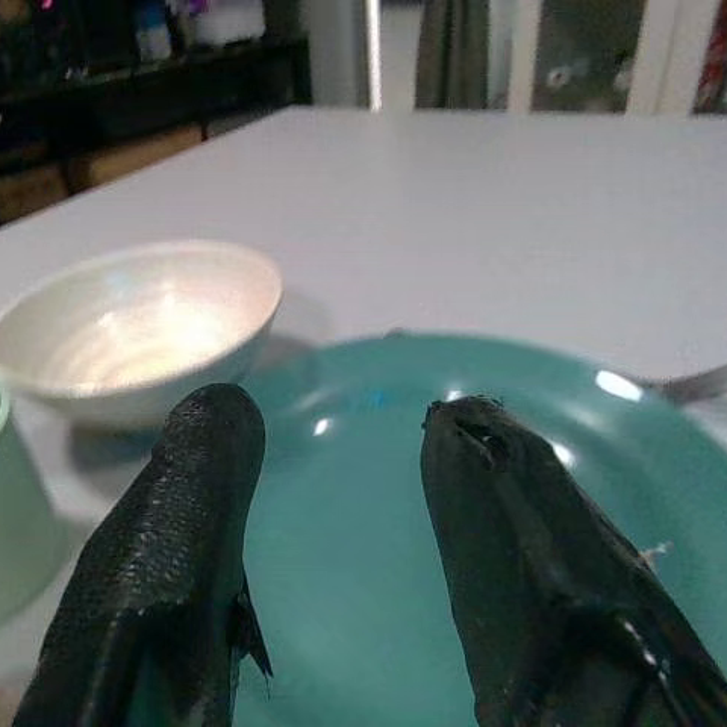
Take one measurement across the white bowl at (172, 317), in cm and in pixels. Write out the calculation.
True size ≈ 14.4 cm
Edges: (22, 393), (276, 266)
Size in pixels = sqrt((276 - 22)^2 + (393 - 266)^2) = 284 px
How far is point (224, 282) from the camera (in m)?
0.365
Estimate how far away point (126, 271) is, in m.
0.379
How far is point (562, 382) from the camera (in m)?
0.286
